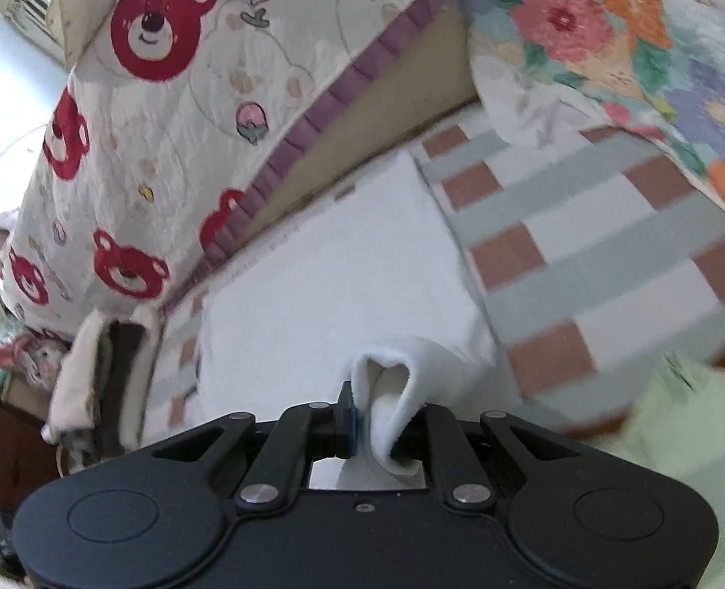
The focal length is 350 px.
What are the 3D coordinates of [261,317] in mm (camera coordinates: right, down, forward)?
(-160, 37, 561)

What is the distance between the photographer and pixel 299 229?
643mm

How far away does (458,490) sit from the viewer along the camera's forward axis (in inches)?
2.22

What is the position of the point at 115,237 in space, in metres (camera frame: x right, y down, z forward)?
(-0.595, -0.144, 0.715)

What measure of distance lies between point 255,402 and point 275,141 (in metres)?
0.44

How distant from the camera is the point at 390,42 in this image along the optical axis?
43.9 cm

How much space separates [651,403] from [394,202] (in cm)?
42.0

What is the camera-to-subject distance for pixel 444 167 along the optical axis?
49.3 cm

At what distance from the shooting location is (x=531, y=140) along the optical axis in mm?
413

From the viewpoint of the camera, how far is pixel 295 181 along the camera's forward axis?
662mm

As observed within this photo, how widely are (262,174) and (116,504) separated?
66.5 centimetres

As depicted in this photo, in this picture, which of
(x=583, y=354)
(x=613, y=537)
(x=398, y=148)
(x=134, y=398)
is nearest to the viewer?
(x=613, y=537)

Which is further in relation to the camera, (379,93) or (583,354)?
(379,93)

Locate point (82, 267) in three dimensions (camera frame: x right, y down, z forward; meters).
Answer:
(-0.770, -0.082, 0.772)

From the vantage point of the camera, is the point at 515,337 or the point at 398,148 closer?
the point at 515,337

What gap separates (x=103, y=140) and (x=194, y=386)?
53.1 cm

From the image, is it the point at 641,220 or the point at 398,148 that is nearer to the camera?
the point at 641,220

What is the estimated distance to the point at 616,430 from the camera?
8.30 inches

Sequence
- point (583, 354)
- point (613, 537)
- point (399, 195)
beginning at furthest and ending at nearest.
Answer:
1. point (399, 195)
2. point (583, 354)
3. point (613, 537)

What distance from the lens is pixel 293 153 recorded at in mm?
606

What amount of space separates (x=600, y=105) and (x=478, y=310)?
337 mm

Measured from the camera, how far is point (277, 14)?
0.42 m

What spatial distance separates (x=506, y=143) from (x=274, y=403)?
47.0cm
